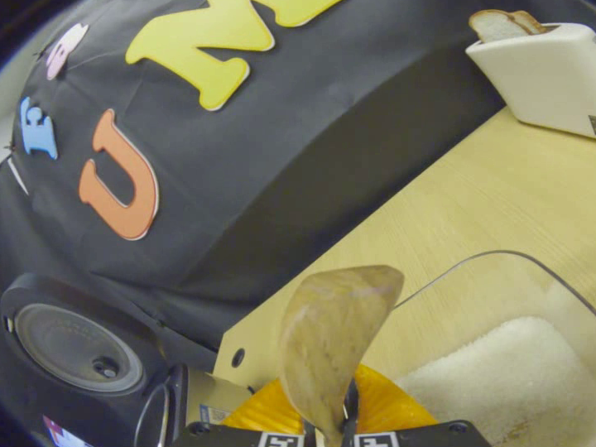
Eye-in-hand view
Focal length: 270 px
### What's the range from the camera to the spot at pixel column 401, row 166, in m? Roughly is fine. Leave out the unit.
0.45

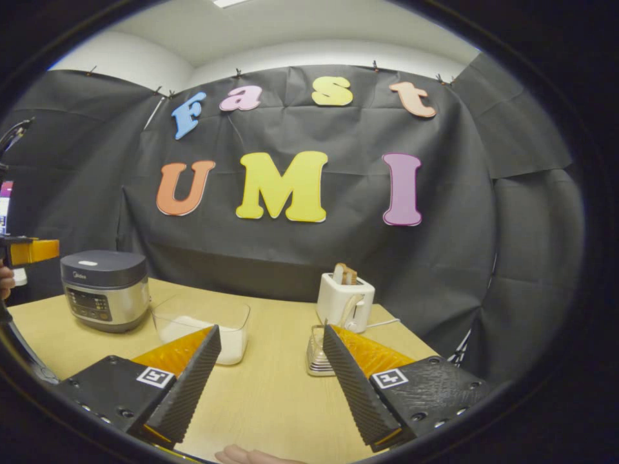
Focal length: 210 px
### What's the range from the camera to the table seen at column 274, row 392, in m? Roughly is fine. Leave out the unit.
0.26

